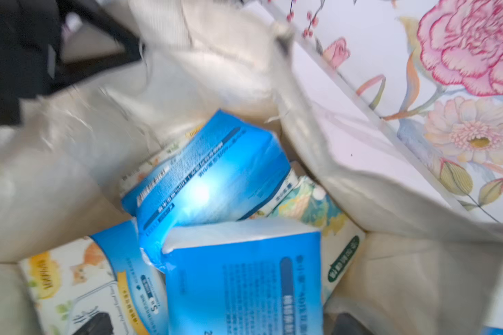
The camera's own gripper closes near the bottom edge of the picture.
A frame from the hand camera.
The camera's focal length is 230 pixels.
### How much do the fingers need to go left or right to get in line with the tissue packs at 242,302, in mm? No need to be exact. Format: JSON Count left as positive.
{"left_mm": -10}

### How far forward until the jaws are level with the tissue packs at 242,302, in mm? No need to be exact. Format: JSON
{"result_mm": 27}

